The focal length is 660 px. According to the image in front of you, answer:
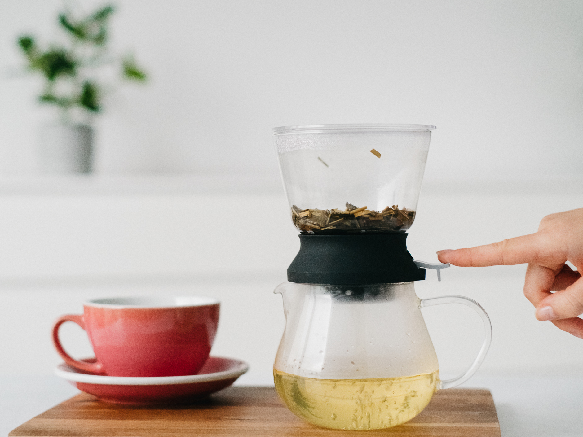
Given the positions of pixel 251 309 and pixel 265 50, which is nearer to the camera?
pixel 251 309

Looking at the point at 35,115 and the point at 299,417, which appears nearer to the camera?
the point at 299,417

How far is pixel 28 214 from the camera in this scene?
1894 mm

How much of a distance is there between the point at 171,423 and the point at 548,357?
1.72 metres

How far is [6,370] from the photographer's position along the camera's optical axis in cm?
189

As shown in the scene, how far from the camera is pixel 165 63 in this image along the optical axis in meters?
2.38

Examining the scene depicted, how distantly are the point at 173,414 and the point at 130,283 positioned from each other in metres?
1.32

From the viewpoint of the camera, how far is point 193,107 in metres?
2.39

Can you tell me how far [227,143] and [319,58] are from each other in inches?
17.9

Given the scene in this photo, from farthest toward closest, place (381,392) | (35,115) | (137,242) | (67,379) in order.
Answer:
1. (35,115)
2. (137,242)
3. (67,379)
4. (381,392)

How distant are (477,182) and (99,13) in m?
1.26

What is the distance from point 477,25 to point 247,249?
1235 millimetres

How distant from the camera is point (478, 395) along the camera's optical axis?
0.75 metres

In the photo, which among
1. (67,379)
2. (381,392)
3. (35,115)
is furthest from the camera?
(35,115)

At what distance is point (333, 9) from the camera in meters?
2.42

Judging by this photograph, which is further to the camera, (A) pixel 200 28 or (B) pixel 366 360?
(A) pixel 200 28

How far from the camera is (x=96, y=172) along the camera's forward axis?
2249 mm

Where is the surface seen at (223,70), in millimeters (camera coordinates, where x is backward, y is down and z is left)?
(-2394, -535, 248)

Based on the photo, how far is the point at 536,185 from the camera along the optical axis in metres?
2.01

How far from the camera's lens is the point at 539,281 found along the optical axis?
2.42 ft

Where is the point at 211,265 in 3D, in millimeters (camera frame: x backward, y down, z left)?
(-1957, 140, 237)

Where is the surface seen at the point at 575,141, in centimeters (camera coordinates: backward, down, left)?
(-249, -28, -104)

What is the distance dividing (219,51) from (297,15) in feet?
1.02
